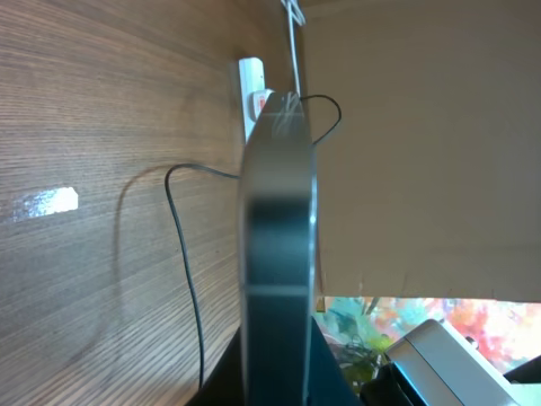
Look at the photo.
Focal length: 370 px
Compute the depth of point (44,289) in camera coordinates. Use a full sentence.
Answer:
From the viewpoint of this photo, point (44,289) is 27.0 centimeters away.
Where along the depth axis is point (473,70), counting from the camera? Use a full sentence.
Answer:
The distance from the camera to point (473,70) is 81.7 centimeters.
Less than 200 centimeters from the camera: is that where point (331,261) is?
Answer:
yes
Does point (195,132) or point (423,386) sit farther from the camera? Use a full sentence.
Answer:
Given point (195,132) and point (423,386), the farther one from the lens is point (195,132).
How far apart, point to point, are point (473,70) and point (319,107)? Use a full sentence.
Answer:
Point (473,70) and point (319,107) are 36.6 centimeters apart.
